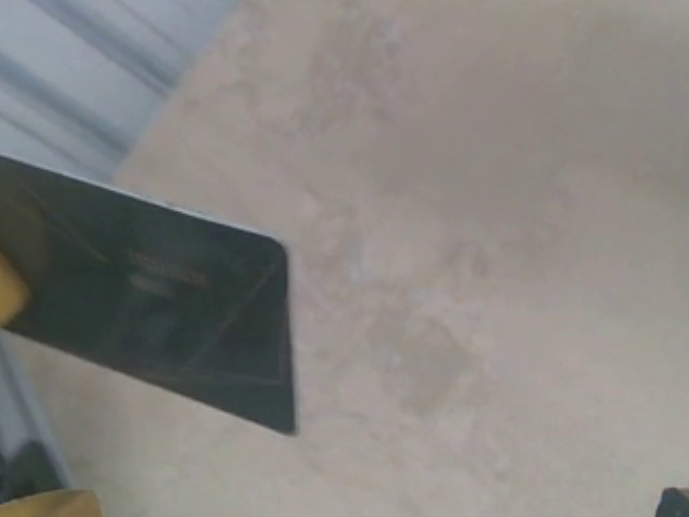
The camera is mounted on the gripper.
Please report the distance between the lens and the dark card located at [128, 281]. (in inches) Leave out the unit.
5.3
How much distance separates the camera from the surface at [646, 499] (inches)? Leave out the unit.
11.4
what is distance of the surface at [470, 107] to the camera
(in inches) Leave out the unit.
17.4
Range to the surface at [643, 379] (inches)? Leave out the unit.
12.2
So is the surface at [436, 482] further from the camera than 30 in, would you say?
No.
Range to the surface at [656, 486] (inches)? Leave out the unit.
11.4
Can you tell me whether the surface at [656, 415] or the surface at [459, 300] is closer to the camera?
surface at [656, 415]
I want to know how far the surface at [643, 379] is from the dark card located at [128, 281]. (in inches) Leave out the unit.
9.2
